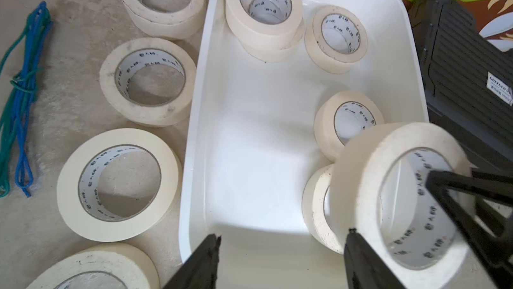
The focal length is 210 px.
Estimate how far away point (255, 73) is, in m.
0.363
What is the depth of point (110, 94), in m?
0.262
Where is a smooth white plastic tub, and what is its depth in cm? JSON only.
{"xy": [254, 157], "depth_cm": 32.4}
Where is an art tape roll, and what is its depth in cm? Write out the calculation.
Location: (101, 226)
Edge pixels: (88, 140), (147, 229)
Size in pixels = √((147 - 88)² + (229 - 140)²) = 107 px
Real size ≈ 11.7 cm
Distance = focal length · real size / size in pixels = 210 · 11.7 / 107 = 23.0 cm
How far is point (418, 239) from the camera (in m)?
0.177
